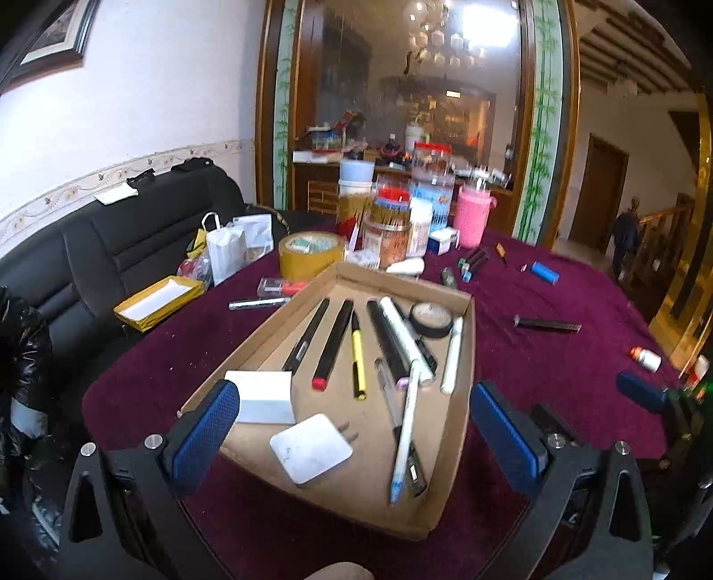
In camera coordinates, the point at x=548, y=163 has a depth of 1.047 m.
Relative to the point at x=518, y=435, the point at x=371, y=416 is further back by 0.162 m.
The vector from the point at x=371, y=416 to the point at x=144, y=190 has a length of 1.249 m.
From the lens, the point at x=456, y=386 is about 0.252 m away.
